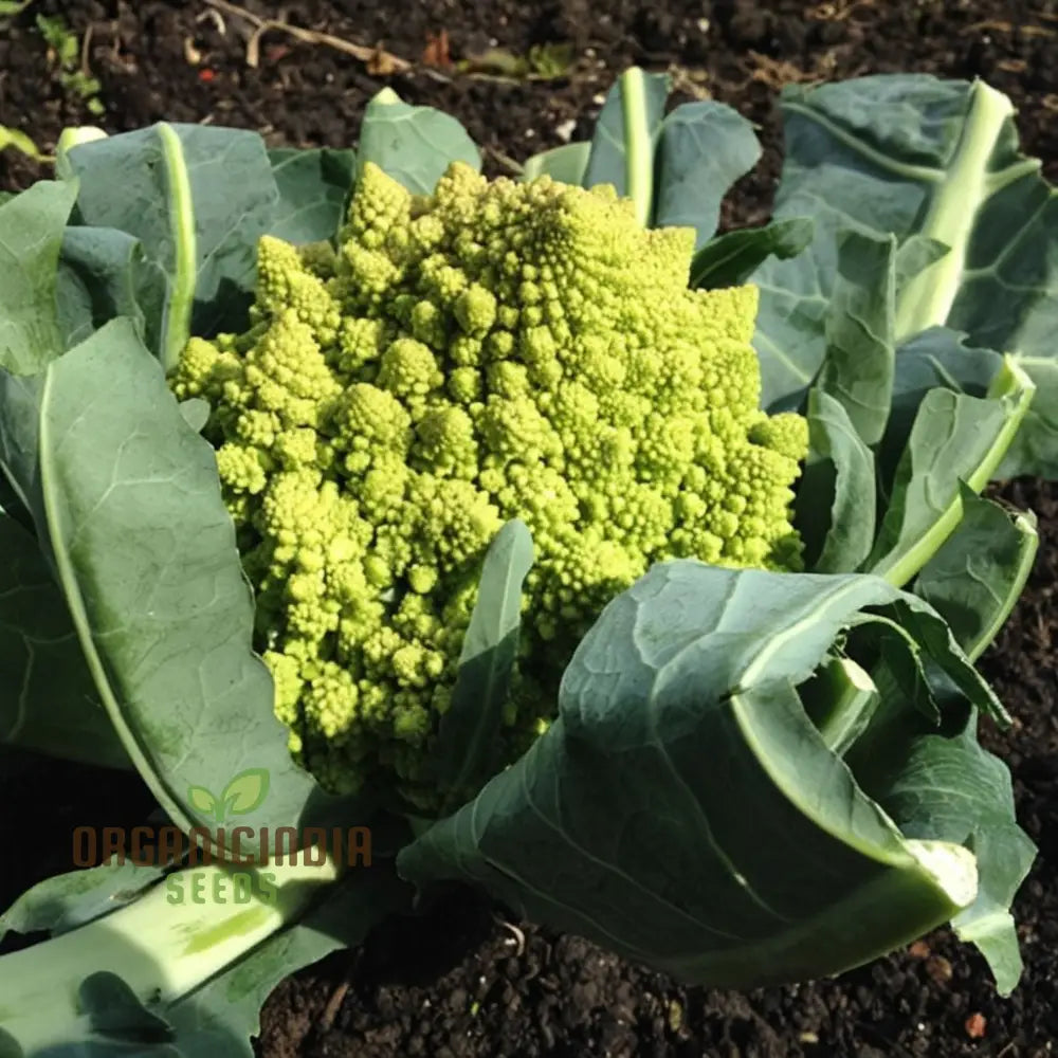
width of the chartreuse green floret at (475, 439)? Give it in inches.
Something like 6.2in.
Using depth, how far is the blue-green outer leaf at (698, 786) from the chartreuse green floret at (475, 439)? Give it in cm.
They're about 14.9cm apart.
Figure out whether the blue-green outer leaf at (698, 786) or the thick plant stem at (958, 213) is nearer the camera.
Pretty sure it's the blue-green outer leaf.
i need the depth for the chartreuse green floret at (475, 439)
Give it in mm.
542mm, roughly.
